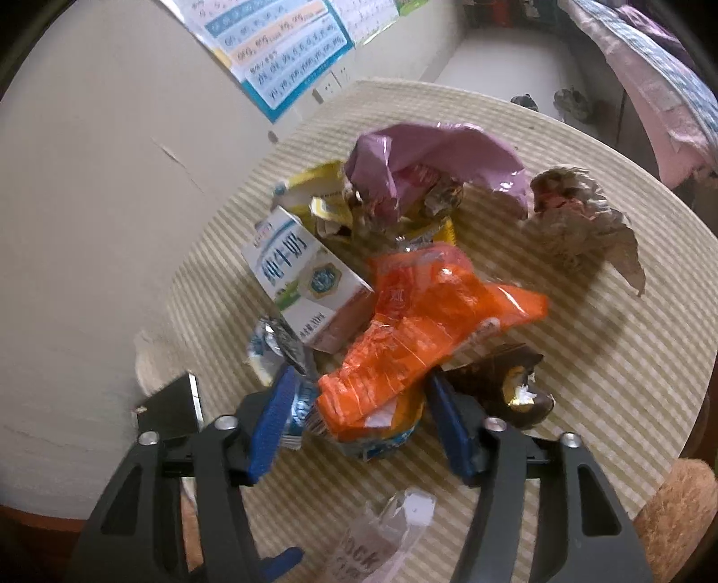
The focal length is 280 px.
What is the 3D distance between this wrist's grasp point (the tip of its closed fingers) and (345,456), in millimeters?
76

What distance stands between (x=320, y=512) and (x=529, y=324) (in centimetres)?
19.3

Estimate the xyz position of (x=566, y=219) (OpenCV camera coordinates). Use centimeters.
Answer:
(11.4, -4.6, 11.5)

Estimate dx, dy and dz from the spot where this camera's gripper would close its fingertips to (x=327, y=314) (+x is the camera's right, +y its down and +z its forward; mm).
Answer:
(-19, -30, 30)

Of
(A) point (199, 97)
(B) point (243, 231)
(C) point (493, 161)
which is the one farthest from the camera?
(A) point (199, 97)

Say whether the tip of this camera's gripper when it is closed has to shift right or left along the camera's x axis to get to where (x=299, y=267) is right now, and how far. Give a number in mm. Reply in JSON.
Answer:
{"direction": "left", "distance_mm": 41}

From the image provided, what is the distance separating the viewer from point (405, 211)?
16.8 cm

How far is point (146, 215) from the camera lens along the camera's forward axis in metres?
0.34

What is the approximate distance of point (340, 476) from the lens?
0.16 m

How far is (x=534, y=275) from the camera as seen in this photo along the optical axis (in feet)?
0.51

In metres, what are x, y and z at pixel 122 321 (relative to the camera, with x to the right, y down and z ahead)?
(-0.427, 0.033, 0.361)

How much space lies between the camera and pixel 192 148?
0.37 m

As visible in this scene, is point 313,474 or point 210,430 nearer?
point 210,430

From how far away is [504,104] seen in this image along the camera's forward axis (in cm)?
20.8

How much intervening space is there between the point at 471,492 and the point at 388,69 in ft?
3.50

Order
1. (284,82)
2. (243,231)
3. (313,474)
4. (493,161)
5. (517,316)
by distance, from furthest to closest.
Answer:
(284,82) > (243,231) > (313,474) > (493,161) > (517,316)

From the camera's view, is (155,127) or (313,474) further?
(155,127)

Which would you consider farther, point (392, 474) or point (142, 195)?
point (142, 195)

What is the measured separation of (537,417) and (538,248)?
4.46 inches

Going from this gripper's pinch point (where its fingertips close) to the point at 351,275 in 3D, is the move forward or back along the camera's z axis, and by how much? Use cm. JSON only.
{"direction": "forward", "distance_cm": 3.2}

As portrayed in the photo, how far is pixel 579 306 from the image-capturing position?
0.14 m

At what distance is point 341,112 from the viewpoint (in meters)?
0.30

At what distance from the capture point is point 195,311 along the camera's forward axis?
274 mm

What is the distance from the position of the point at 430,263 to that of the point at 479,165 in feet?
0.29

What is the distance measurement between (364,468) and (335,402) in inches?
3.20

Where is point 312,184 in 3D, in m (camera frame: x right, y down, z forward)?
(-0.037, -0.094, 0.202)

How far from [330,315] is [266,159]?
0.908ft
